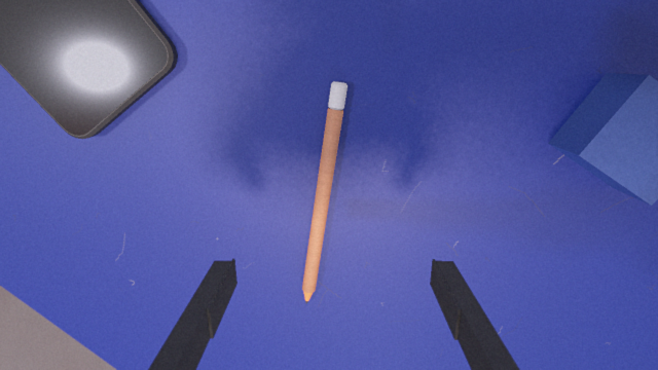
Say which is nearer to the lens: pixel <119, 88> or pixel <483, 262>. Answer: Pixel <119, 88> is in front.
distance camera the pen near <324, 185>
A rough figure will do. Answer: Somewhere near 18 cm.
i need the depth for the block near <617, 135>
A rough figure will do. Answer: Depth: 16 cm.
